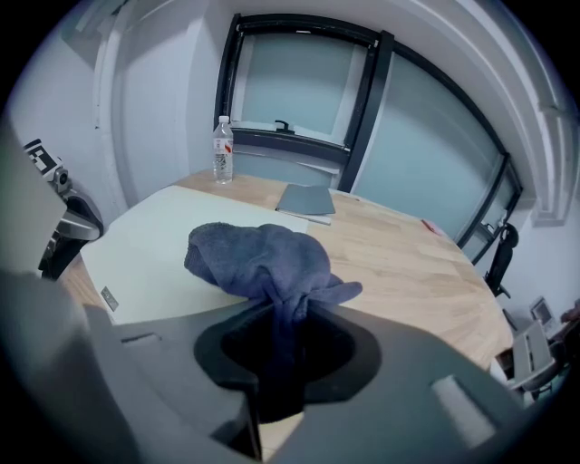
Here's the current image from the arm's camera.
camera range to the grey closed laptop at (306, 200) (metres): 0.394
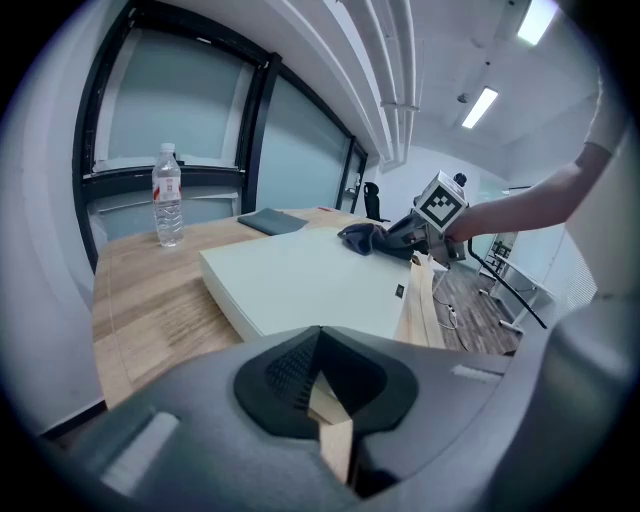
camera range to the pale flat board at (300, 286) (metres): 0.159
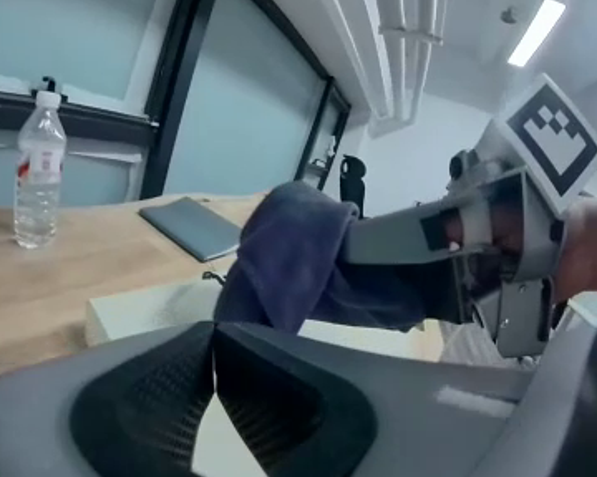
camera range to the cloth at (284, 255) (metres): 0.160
